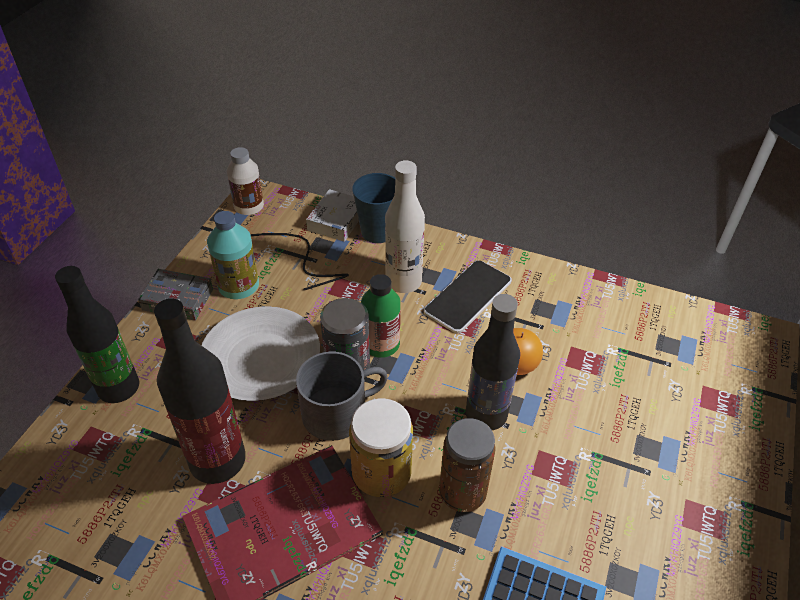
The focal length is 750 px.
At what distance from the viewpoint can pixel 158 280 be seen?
1.195m

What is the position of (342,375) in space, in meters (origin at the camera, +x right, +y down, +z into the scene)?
(-0.081, 0.107, 1.062)

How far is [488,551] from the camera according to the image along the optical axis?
3.038 feet

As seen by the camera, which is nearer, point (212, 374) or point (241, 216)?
point (212, 374)

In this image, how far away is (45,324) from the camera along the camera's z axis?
202.8cm

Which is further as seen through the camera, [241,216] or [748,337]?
[241,216]

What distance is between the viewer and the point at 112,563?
91.1cm

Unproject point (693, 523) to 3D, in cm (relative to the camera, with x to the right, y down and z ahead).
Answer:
(37.3, 28.4, 95.4)

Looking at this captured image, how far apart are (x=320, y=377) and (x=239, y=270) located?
23.0 cm

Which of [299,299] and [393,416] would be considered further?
[299,299]

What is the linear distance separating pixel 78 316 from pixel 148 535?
288 mm

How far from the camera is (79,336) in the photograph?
3.161 feet

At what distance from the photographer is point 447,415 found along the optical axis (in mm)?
1060

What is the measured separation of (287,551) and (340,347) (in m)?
0.272

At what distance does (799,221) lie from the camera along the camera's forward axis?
2.344m

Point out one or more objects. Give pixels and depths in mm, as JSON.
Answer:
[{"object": "bottle", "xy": [197, 400], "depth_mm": 850}]

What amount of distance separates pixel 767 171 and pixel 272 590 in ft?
7.452

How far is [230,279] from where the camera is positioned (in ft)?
3.846
